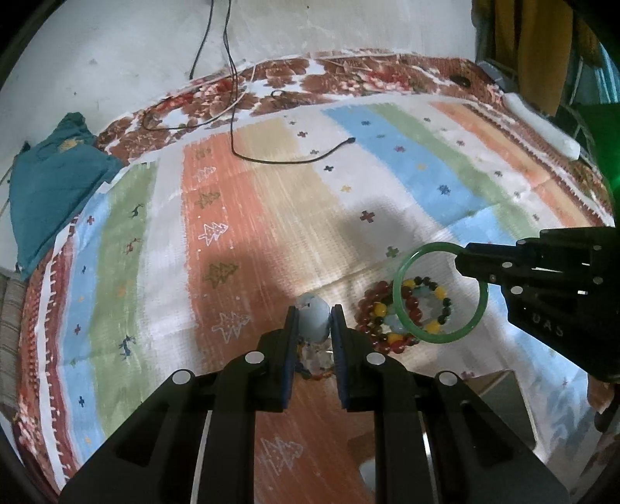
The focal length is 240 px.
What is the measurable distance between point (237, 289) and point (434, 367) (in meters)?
0.218

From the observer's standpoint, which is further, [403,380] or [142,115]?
[142,115]

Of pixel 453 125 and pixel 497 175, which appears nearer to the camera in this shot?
pixel 497 175

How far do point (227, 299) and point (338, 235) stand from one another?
0.145 metres

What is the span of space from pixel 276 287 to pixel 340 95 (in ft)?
1.828

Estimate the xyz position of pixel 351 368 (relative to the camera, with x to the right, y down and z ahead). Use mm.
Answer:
(12, 38, 73)

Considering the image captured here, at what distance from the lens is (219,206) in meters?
0.313

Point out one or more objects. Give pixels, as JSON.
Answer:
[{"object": "black cable", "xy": [286, 163]}, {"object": "multicoloured bead bracelet", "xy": [426, 295]}, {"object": "brown cardboard box", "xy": [500, 392]}, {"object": "bangle", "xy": [446, 340]}, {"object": "teal cloth", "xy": [54, 186]}, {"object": "red bead bracelet", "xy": [372, 310]}]

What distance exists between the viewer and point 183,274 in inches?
9.95

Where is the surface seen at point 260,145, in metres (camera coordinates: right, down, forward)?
(-0.097, -0.201, 0.393)

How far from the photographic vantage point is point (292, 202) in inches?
12.26

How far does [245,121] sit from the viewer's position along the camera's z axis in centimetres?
45.7

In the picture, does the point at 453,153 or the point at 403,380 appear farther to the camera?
the point at 453,153

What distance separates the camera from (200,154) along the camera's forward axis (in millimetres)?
391

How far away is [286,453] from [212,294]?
0.177 m

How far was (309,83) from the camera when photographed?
21.80 inches

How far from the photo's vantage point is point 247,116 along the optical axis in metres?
0.473

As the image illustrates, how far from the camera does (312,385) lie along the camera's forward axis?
18.8 centimetres
